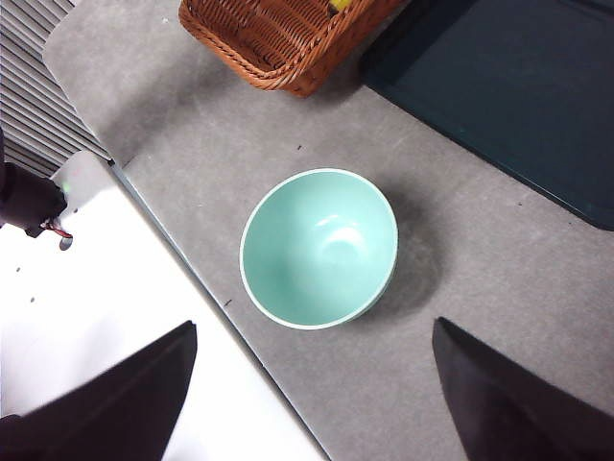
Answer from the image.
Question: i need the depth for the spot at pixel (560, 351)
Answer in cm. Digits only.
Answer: 27.7

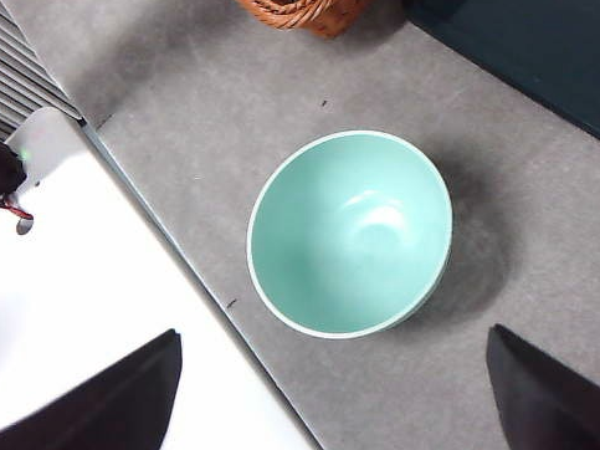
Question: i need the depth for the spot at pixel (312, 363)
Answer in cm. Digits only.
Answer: 35.0

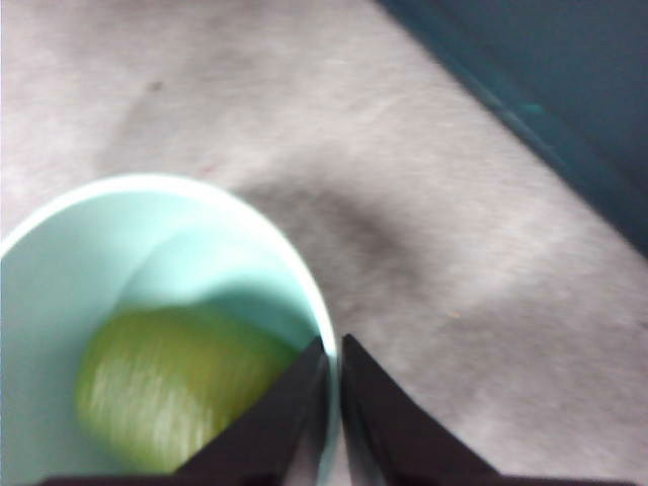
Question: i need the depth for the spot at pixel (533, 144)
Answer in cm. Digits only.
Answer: 14.8

